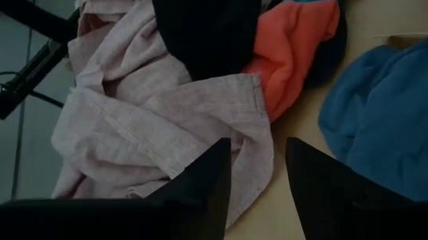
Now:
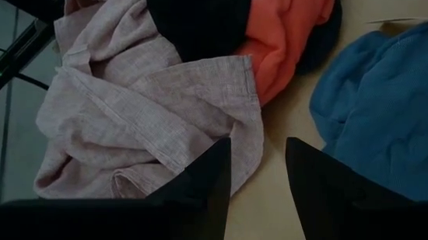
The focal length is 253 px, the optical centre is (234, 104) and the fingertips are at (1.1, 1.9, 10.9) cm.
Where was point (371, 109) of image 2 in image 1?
[380, 124]
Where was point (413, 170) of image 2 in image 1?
[426, 185]
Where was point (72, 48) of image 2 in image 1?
[86, 69]
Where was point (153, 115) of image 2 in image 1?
[165, 133]
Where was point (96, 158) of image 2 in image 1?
[109, 176]
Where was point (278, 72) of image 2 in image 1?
[286, 88]
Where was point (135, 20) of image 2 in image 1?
[146, 40]
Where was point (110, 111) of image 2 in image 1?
[123, 130]
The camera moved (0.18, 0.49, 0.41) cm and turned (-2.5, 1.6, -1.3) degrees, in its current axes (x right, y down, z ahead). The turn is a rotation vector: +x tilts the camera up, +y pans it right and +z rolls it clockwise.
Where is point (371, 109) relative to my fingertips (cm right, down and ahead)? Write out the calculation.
Match in image 1: (380, 124)
Lens distortion: small
With the camera's turn undone = (380, 124) rotated by (2.5, -1.6, 1.3) degrees = (370, 116)
Disparity in y = 116 - 109 = 7 px, too small to triangulate
Estimated depth: about 15.9 cm
Right of the camera = (x - centre x) * depth / focal length = (371 - 234) * 15.9 / 253 = 8.6 cm
Down from the camera = (y - centre y) * depth / focal length = (109 - 104) * 15.9 / 253 = 0.3 cm
From the fingertips = (right, down, depth) - fingertips = (8.6, 0.3, 15.9) - (1.1, 1.9, 10.9) = (7.5, -1.6, 5.0) cm
Between the fingers? no
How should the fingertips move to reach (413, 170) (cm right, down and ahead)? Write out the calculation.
Match in image 1: (426, 185)
Lens distortion: small
With the camera's turn undone = (426, 185) rotated by (2.5, -1.6, 1.3) degrees = (411, 176)
Disparity in y = 176 - 170 = 6 px, too small to triangulate
Estimated depth: about 15.3 cm
Right of the camera: about 11.0 cm
Down from the camera: about 4.0 cm
From the fingertips = (right, down, depth) - fingertips = (11.0, 4.0, 15.3) - (1.1, 1.9, 10.9) = (9.9, 2.1, 4.4) cm
Between the fingers? no
